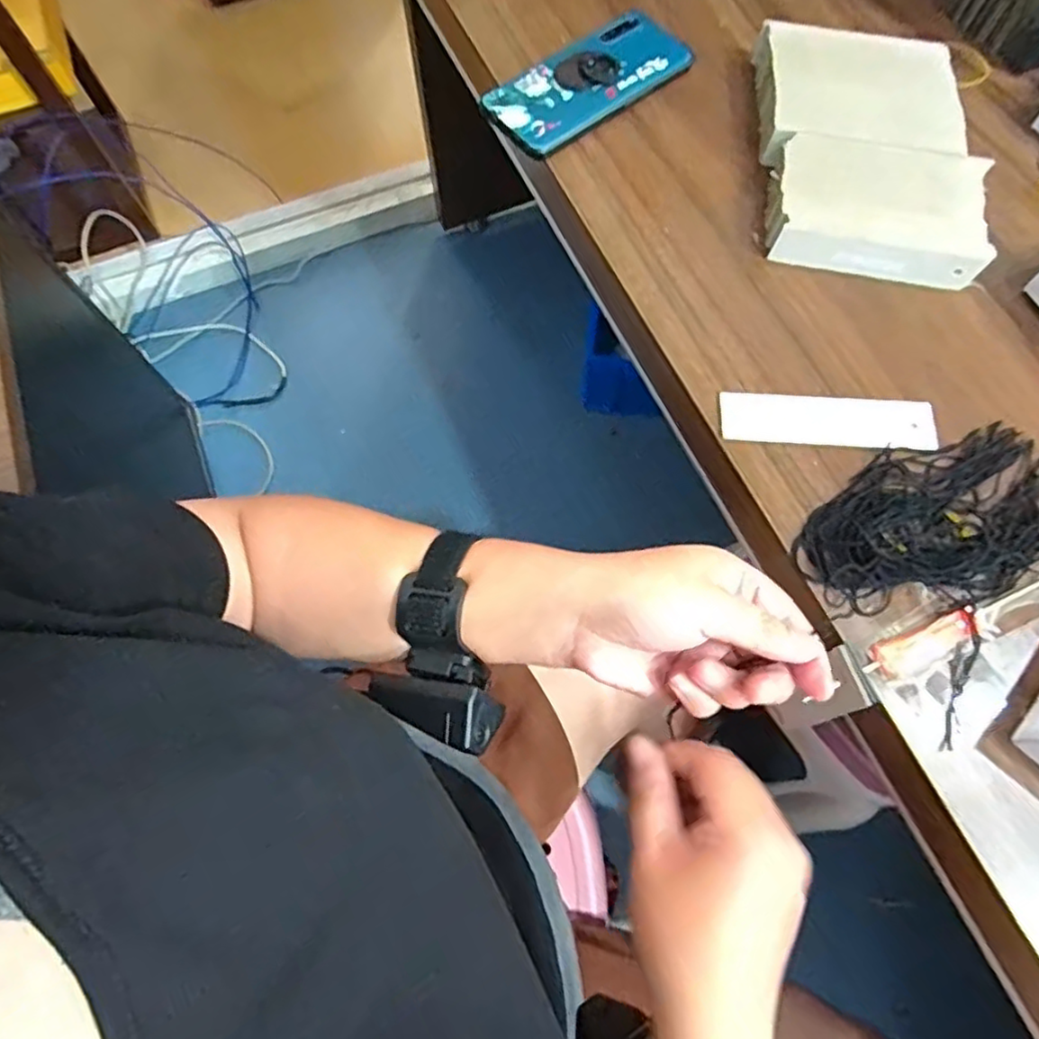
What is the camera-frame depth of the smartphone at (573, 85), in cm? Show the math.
Edges: (504, 133), (675, 36)
True size parallel to the image plane: about 14.9 cm
Size in the image = sqrt((675 - 504)^2 + (133 - 36)^2) = 197 px
Focal length: about 650 px
Distance from the camera = focal length * true size / size in the image = 650 * 14.9 / 197 = 49.2 cm
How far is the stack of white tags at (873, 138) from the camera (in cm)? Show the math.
Edges: (870, 33), (872, 279)
True size parallel to the image plane: about 17.0 cm
Size in the image = sqrt((872 - 870)^2 + (279 - 33)^2) = 246 px
Distance from the camera = focal length * true size / size in the image = 650 * 17.0 / 246 = 44.9 cm
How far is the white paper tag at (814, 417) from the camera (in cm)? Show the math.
Edges: (719, 416), (935, 427)
True size parallel to the image plane: about 13.1 cm
Size in the image = sqrt((935 - 719)^2 + (427 - 416)^2) = 216 px
Distance from the camera = focal length * true size / size in the image = 650 * 13.1 / 216 = 39.4 cm
